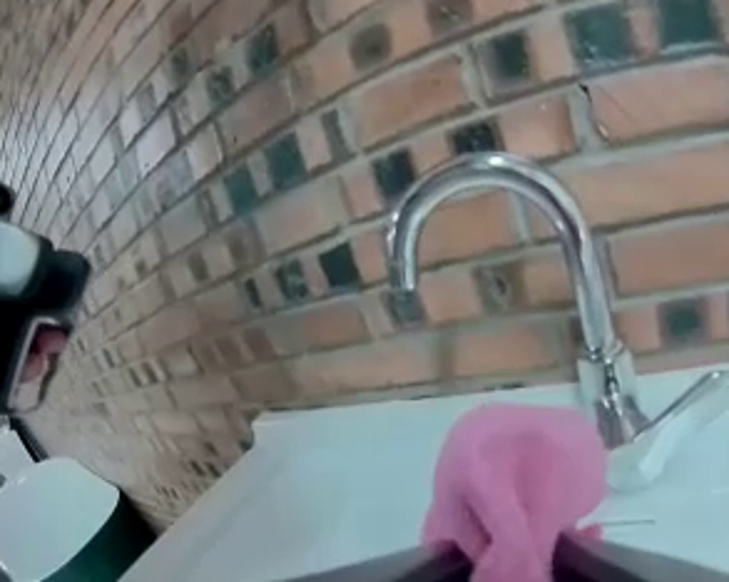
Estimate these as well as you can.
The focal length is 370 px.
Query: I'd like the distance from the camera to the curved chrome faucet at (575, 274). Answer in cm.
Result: 21.7 centimeters
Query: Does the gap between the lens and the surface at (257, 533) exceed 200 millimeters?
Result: yes
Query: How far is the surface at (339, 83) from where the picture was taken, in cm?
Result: 35.2 centimeters
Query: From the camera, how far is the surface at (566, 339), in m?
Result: 0.304 meters
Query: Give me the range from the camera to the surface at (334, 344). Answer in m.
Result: 0.459 meters
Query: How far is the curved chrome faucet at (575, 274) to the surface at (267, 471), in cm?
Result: 46.4 centimeters
